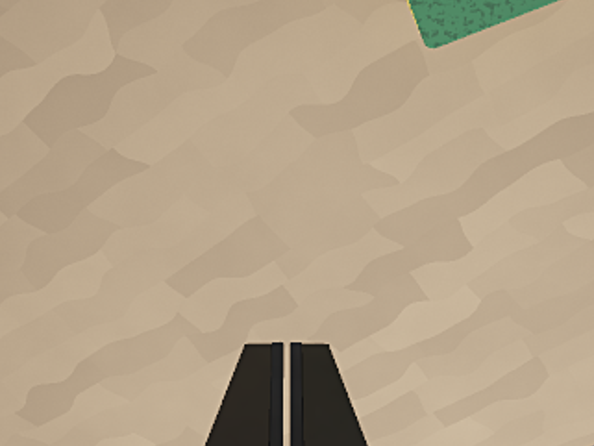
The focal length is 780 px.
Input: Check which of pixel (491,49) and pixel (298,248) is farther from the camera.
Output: Pixel (298,248) is deeper.
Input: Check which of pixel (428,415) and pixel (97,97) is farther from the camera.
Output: Pixel (428,415) is deeper.
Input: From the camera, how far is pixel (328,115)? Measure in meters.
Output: 0.281 meters, roughly.
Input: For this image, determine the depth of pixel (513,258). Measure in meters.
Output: Roughly 0.322 meters.
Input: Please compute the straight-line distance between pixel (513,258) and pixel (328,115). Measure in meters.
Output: roughly 0.102 meters
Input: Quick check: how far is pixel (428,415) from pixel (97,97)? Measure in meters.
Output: It's about 0.214 meters.
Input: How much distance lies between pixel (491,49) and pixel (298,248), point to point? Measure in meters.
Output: Looks like 0.109 meters.
